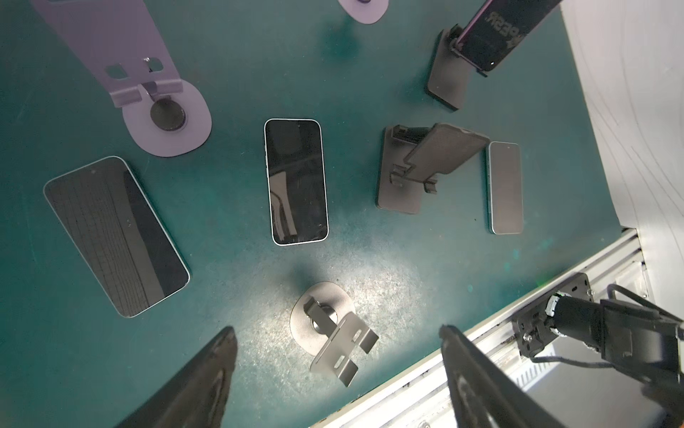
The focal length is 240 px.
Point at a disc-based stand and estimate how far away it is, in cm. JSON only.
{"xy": [108, 31], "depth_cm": 17.5}
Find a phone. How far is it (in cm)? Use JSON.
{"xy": [295, 171], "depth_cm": 31.0}
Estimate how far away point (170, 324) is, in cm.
26.2
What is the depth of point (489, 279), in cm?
39.9
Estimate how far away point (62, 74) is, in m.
0.25
